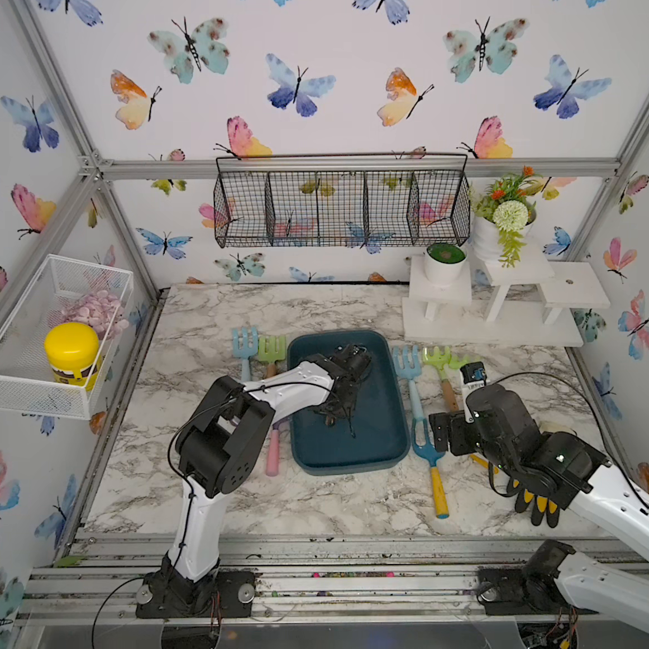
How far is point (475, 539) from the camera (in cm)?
83.2
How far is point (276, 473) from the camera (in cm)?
89.3
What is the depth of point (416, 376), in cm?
104.9
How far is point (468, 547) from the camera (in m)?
0.828
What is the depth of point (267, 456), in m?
0.913
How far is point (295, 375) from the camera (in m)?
0.656
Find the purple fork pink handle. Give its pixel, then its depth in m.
(272, 452), 0.912 m
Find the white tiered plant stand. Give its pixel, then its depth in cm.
(525, 301), 122.1 cm
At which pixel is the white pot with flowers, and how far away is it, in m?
(504, 208), 0.836 m
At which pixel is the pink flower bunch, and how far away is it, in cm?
(103, 311), 70.5 cm
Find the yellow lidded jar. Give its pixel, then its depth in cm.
(72, 347), 63.8 cm
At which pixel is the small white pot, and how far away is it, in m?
(443, 263), 0.963 m
